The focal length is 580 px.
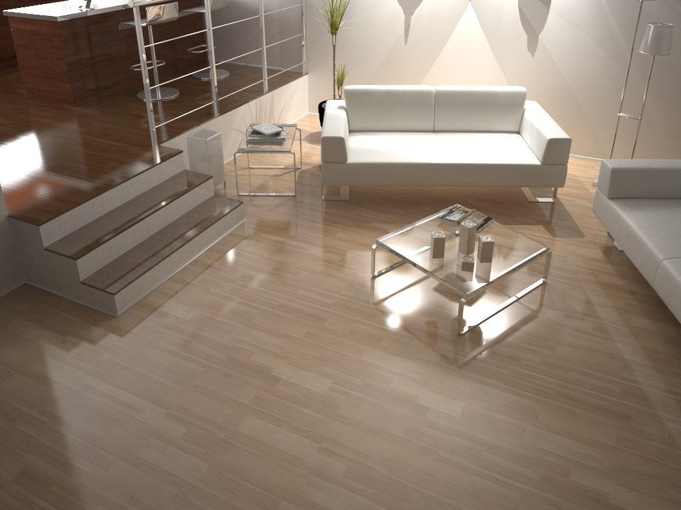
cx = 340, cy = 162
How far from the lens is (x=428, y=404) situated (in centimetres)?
263

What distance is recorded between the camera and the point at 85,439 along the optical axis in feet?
8.05

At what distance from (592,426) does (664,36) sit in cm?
279

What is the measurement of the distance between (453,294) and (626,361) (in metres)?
0.94

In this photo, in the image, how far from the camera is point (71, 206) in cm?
341

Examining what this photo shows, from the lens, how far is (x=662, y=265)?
3.01 m

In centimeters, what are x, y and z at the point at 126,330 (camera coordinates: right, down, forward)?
(-114, 89, 309)

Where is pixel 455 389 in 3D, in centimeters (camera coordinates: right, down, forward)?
(54, 106, 271)

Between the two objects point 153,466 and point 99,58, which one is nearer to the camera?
point 153,466

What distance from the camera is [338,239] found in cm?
394

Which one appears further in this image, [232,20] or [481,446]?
[232,20]

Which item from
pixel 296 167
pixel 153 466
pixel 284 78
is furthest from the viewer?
pixel 284 78

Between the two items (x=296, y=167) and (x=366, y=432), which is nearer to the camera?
(x=366, y=432)

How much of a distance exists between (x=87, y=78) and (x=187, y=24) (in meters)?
1.42

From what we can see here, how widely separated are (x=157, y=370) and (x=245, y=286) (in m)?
0.75

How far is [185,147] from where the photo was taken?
4.62 m

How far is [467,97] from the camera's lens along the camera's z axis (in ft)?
15.3

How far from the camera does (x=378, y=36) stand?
18.7 ft

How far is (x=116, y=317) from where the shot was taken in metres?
3.19

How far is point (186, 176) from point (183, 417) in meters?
1.94

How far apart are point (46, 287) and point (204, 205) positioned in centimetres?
110

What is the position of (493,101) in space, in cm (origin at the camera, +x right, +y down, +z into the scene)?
(122, -49, 465)

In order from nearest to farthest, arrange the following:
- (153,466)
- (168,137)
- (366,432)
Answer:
1. (153,466)
2. (366,432)
3. (168,137)
